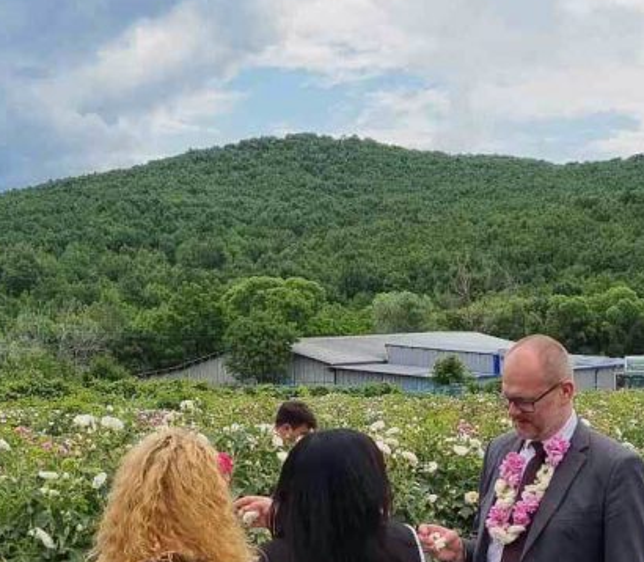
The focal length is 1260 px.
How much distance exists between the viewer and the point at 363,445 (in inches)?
122

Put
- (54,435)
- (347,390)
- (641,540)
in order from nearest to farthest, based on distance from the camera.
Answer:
(641,540), (54,435), (347,390)

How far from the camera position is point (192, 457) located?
112 inches

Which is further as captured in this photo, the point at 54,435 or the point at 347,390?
the point at 347,390

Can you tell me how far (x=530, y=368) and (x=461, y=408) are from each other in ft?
35.3

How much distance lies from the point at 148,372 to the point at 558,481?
7791 cm

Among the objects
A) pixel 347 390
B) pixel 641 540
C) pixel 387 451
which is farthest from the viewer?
pixel 347 390

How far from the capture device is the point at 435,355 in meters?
72.8

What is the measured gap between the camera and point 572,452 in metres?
3.80

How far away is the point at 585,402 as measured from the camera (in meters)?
18.0

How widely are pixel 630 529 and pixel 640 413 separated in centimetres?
792

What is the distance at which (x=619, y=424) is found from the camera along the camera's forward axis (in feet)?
30.5

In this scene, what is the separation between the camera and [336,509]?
119 inches

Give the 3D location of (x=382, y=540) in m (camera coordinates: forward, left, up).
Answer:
(3.08, -0.15, -0.65)

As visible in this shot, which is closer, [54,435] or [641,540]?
[641,540]

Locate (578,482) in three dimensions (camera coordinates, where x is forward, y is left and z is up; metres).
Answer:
(3.73, -0.78, -0.61)

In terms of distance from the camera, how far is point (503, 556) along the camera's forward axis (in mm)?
3827

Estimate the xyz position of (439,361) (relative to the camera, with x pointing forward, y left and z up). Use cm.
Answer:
(6630, -620, -431)

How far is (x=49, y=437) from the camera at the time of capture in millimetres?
8912

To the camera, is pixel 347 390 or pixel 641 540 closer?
pixel 641 540

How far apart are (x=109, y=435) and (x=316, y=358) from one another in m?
68.7

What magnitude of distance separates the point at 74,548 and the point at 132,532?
0.98 metres

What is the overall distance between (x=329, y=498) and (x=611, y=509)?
41.6 inches
